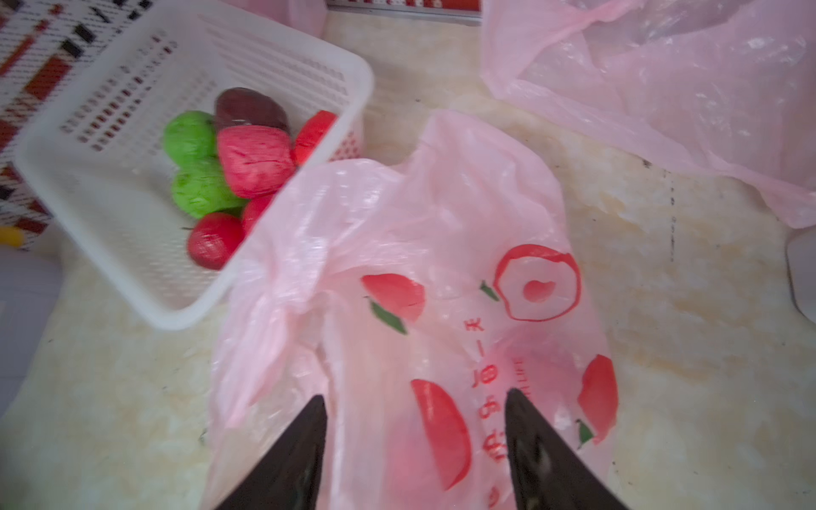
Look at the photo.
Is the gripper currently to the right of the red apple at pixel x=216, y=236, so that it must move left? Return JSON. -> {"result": true}
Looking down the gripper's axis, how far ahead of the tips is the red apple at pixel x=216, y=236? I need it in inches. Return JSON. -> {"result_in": 7.5}
